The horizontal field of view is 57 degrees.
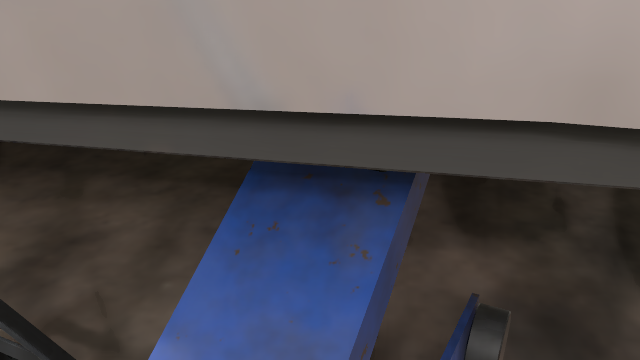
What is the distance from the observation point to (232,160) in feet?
3.665

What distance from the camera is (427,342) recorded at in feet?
2.214

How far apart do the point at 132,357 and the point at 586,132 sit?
1.867 feet

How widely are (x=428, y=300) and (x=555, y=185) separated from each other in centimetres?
40.5

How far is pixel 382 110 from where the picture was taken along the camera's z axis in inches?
9.08

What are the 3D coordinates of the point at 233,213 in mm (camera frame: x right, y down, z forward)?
(-61, 24, 414)

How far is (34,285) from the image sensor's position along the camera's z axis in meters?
0.780

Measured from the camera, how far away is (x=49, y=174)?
1.074 meters

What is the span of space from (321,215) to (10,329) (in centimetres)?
27.5

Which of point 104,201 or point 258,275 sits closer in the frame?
point 258,275

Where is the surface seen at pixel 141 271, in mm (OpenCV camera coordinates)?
(-244, 125, 805)

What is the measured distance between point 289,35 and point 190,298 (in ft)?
0.731

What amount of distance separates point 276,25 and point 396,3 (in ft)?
0.146

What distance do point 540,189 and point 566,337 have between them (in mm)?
370

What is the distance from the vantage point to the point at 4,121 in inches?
11.86

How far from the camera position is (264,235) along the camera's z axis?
397 millimetres

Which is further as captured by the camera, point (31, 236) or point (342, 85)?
point (31, 236)

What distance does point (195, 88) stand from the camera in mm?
240

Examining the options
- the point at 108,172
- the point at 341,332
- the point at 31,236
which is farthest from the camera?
the point at 108,172

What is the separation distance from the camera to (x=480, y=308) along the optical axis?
60.7 cm

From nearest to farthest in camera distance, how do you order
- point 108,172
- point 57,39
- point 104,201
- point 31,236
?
1. point 57,39
2. point 31,236
3. point 104,201
4. point 108,172

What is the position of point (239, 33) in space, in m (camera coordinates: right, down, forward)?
(-0.030, -0.055, 0.220)

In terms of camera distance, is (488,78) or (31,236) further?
(31,236)
